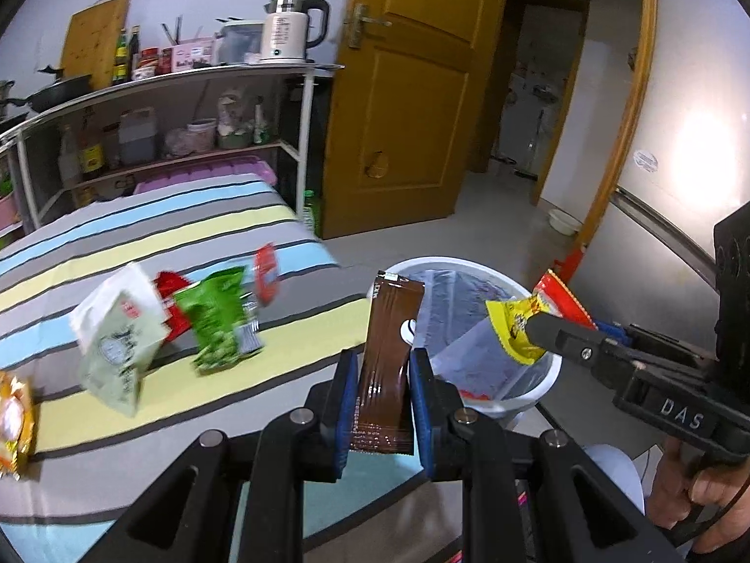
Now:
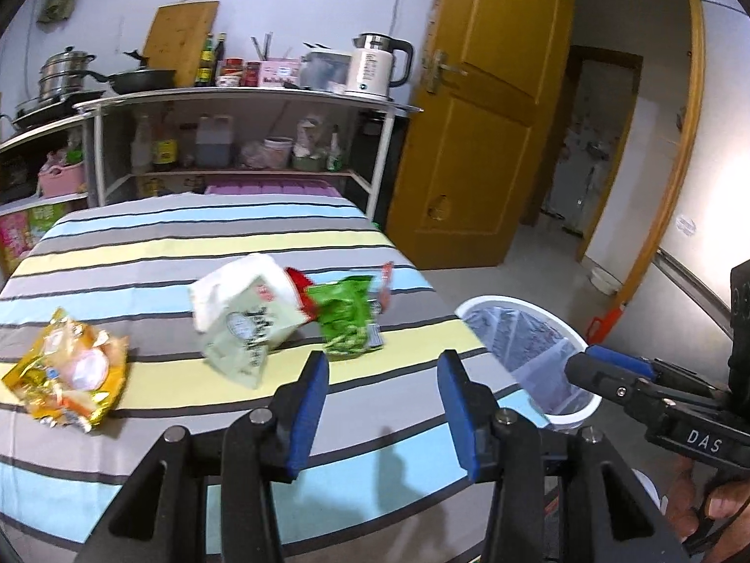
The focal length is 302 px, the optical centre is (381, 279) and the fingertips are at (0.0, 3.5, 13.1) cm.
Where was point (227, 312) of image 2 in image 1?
[98, 338]
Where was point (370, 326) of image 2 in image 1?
[239, 329]
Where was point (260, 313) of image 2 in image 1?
[128, 333]
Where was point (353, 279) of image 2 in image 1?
[219, 275]
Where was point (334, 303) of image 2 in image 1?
[197, 308]
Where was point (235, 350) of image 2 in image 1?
[110, 377]
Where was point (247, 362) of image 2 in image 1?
[121, 389]
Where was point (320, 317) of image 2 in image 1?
[193, 324]
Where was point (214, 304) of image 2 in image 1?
[88, 331]
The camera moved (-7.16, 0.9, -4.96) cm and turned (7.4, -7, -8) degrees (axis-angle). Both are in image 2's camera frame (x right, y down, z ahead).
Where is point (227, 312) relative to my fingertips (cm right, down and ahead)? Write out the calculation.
Match in image 1: (98, 338)
Lens distortion: too large to triangulate
Depth ~ 20.8 cm
Right of the camera ~ -11.7 cm
Down from the camera ~ 2.5 cm
From the fingertips = (right, down, depth) - fingertips = (-11.7, 2.5, 20.8) - (0.0, 3.5, 13.1) = (-11.7, -1.0, 7.7) cm
Is that point where the fingertips would close? no
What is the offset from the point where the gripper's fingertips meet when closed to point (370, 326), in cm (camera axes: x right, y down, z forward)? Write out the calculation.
Match in image 1: (239, 329)
Lens distortion: too large to triangulate
Depth ~ 24.9 cm
Right of the camera = (x - centre x) * depth / focal length = (370 - 381) * 24.9 / 302 = -0.9 cm
Down from the camera = (y - centre y) * depth / focal length = (326 - 279) * 24.9 / 302 = 3.9 cm
From the fingertips = (right, down, depth) - fingertips = (-0.9, 3.9, 24.9) - (0.0, 3.5, 13.1) = (-0.9, 0.4, 11.8) cm
Is that point where the fingertips would close? no
